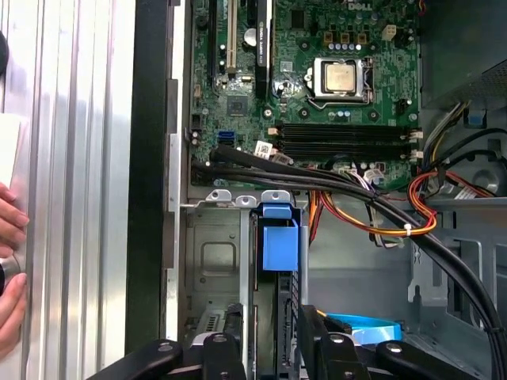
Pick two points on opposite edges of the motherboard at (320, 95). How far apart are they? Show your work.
Physical size ≈ 24.3 cm
Endpoints: (192, 95), (417, 95)
Size in pixels = 417 - 192 = 225 px
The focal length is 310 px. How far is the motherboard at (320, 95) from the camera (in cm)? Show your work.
Depth = focal length * physical size / size in pixels = 310 * 24.3 / 225 = 33.5 cm
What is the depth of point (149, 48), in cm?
17.4
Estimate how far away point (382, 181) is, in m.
0.330
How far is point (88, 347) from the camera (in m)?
0.336
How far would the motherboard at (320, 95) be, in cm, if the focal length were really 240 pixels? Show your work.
Depth = focal length * physical size / size in pixels = 240 * 24.3 / 225 = 25.9 cm
